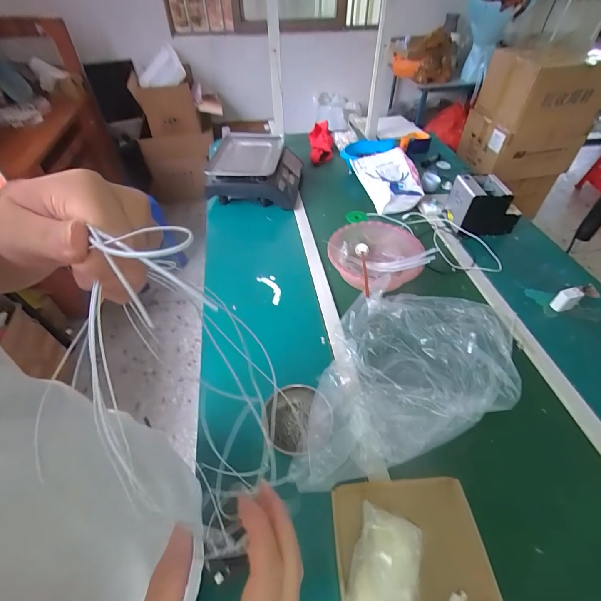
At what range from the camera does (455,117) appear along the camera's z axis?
237.7cm

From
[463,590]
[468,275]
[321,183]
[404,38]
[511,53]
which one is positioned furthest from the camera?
[404,38]

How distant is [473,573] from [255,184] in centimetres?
111.4

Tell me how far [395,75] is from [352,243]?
6.764 ft

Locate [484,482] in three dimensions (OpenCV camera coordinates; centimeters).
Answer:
(33.0, 32.7, 58.5)

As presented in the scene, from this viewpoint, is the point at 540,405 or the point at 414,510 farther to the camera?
the point at 540,405

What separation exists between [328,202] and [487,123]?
1.53 m

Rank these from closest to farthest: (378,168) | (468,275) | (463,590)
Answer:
(463,590) → (468,275) → (378,168)

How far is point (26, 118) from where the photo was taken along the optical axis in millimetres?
1997

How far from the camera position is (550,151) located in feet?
6.68

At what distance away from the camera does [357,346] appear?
2.411ft

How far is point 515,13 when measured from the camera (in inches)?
74.57

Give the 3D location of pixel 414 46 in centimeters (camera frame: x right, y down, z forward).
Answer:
(77.5, -172.8, 222.2)

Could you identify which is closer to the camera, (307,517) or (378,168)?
(307,517)

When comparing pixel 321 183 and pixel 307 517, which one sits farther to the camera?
pixel 321 183

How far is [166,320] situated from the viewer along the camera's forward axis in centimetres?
192.6

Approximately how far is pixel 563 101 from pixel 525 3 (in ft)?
2.10

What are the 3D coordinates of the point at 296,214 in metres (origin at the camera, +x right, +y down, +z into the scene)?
(-0.014, -0.313, 1.183)

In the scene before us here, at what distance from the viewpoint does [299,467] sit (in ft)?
1.69

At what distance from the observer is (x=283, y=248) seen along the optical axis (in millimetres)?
1193

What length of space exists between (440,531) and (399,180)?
103.0 centimetres

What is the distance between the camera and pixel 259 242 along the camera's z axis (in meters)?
1.25

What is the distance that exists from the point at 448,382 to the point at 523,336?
0.894 feet
